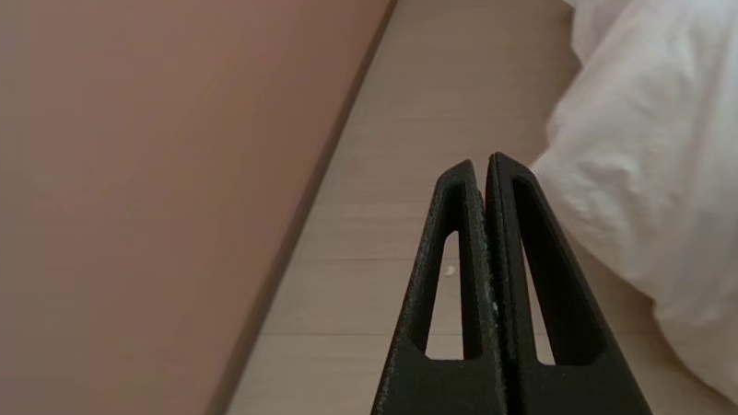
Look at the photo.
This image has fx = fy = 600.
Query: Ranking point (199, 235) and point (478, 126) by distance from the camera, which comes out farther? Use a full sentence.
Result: Of point (199, 235) and point (478, 126), the more remote from the camera is point (478, 126).
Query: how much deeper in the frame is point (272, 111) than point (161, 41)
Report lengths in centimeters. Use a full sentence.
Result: The depth of point (272, 111) minus the depth of point (161, 41) comes out to 37.0 cm.
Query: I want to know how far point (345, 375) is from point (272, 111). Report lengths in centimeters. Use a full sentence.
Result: The distance from point (345, 375) to point (272, 111) is 53.2 cm.
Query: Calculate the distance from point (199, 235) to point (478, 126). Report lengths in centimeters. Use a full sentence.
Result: As the crow flies, point (199, 235) to point (478, 126) is 90.7 cm.
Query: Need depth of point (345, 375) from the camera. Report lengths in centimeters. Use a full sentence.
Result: Looking through the camera, point (345, 375) is about 97.3 cm away.
